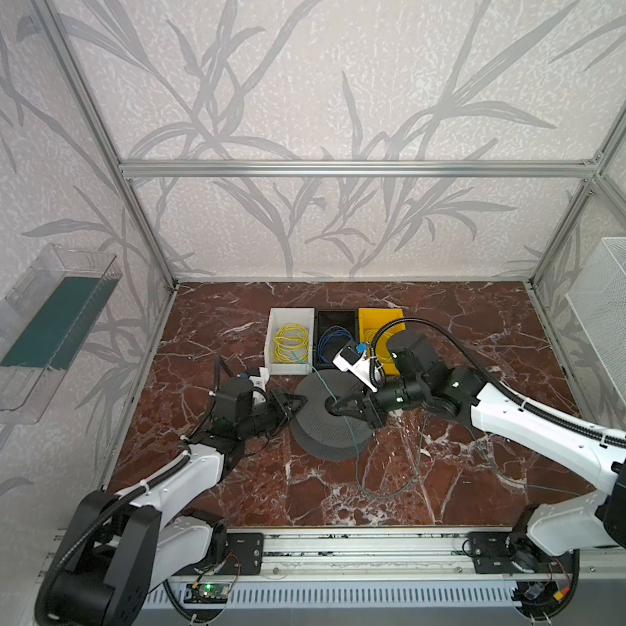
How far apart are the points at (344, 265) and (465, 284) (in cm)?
39.6
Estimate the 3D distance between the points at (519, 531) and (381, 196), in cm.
82.2
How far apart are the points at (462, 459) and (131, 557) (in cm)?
69.2
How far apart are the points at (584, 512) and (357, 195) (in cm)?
85.0
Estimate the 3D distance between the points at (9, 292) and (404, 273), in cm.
100.1
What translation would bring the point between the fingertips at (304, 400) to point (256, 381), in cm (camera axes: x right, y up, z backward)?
-9.8, 4.9, 4.1
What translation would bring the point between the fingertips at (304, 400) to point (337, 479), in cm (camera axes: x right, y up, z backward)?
7.5, -17.1, 1.5
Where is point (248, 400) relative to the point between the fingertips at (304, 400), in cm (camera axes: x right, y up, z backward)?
-8.8, 3.7, 16.7
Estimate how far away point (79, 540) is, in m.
0.40
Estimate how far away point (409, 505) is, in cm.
81.3
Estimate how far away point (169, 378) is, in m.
1.01
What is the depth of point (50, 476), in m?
0.77
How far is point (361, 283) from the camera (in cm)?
123.6
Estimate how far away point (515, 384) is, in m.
1.00
